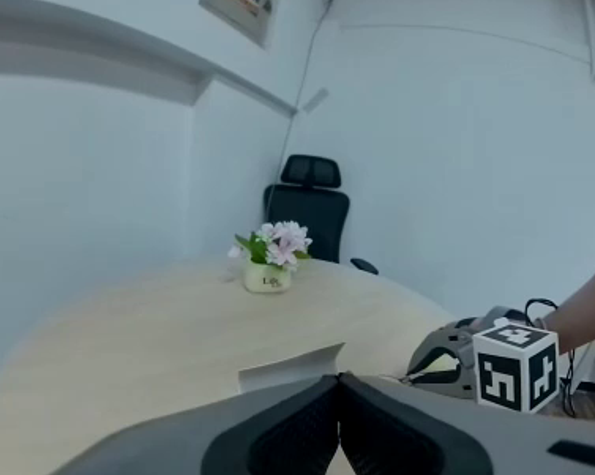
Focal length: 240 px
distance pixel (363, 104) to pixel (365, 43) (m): 0.42
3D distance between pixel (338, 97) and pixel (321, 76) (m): 0.18
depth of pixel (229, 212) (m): 1.22
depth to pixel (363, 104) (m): 1.30
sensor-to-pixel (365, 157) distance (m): 1.35
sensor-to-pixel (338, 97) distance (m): 1.36
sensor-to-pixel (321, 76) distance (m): 1.36
